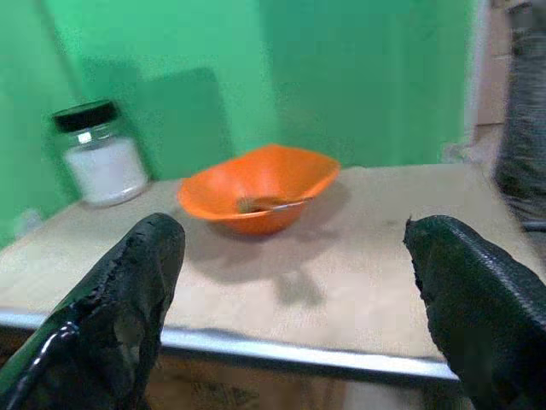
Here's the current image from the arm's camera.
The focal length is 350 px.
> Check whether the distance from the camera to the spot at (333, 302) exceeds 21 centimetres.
yes
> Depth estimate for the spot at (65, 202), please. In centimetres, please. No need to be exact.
Its depth is about 57 centimetres.
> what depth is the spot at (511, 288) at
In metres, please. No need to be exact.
Estimated at 0.06 metres.
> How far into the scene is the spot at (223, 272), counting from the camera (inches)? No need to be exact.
The depth is 14 inches.
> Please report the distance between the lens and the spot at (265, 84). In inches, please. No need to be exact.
19 inches or so.
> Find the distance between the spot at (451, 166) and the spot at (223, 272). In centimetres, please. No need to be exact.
I get 32 centimetres.
